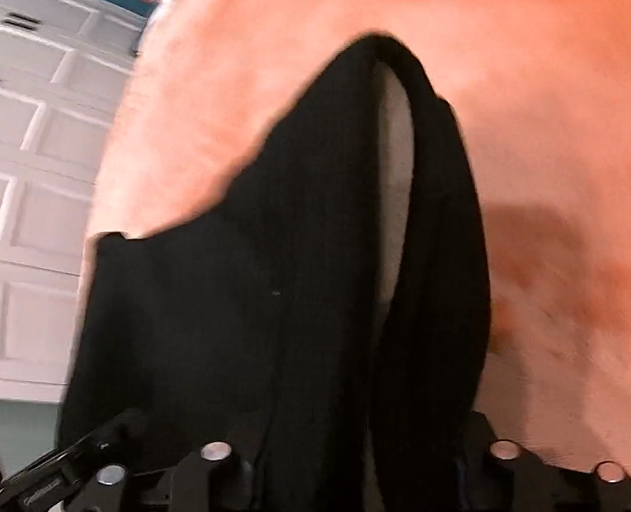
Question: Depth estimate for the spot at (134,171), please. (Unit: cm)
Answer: The depth is 51.9 cm.

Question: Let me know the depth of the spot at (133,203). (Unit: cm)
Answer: 48.0 cm from the camera.

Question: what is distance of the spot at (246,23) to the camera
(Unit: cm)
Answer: That's 36.5 cm.

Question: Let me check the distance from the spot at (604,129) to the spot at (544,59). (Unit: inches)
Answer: I get 1.8 in.

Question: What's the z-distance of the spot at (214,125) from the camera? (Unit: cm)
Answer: Depth: 33.2 cm.

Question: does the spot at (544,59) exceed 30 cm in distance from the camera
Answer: nope

